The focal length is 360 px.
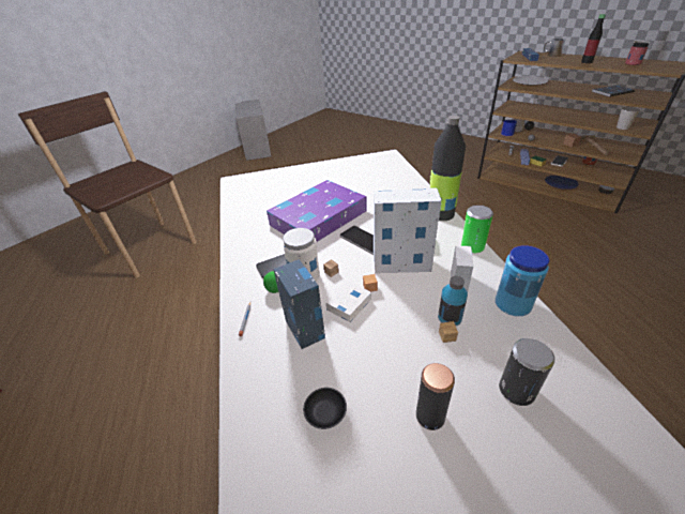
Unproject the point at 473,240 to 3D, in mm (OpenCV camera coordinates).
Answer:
(358, -45, 990)

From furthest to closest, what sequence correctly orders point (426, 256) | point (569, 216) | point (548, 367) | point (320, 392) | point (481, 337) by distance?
point (569, 216) > point (426, 256) > point (481, 337) > point (320, 392) > point (548, 367)

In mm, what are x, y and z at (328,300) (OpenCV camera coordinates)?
(-36, 109, 911)

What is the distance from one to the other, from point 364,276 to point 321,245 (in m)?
0.22

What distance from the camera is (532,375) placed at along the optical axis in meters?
0.61

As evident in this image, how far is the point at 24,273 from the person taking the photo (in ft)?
7.02

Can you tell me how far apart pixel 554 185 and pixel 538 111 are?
0.52 metres

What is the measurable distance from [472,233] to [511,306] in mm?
239

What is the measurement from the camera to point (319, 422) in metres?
0.67

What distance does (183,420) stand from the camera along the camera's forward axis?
138.3 cm

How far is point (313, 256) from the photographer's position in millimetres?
906

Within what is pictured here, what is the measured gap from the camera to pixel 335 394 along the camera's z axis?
69.6cm

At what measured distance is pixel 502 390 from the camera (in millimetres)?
683

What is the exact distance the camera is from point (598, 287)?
1798 millimetres

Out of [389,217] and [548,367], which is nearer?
[548,367]

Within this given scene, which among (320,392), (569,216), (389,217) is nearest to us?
(320,392)

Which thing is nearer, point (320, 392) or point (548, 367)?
point (548, 367)

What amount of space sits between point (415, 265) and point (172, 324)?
133.5 cm

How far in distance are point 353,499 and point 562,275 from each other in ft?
5.72

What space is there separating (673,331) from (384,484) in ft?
5.54

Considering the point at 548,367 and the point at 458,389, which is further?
the point at 458,389

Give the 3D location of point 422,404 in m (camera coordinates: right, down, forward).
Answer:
(0.135, 0.248, 0.611)

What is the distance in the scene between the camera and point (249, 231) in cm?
116.7
